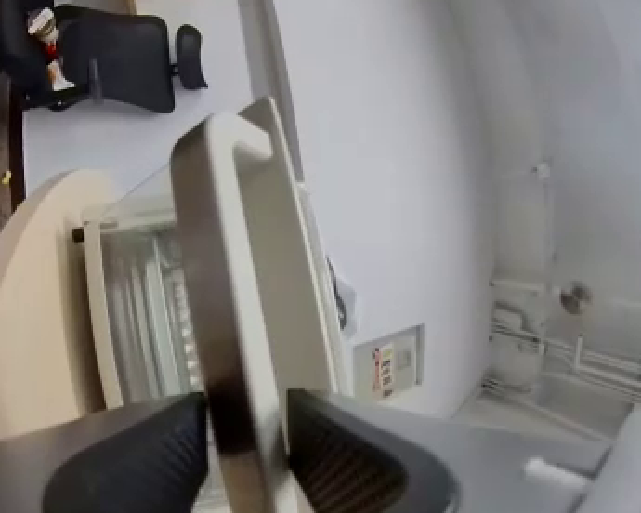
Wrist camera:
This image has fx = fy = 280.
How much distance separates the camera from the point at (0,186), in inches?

Its depth is about 27.5 inches.

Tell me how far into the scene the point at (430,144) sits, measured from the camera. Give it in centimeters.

Roughly 172.6 centimeters.

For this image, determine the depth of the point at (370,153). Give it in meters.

Around 1.512 meters.

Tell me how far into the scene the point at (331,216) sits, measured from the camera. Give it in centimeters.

Its depth is about 141.4 centimeters.

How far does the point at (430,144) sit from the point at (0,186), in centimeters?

The distance is about 234.0 centimeters.

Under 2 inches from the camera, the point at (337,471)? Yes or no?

no

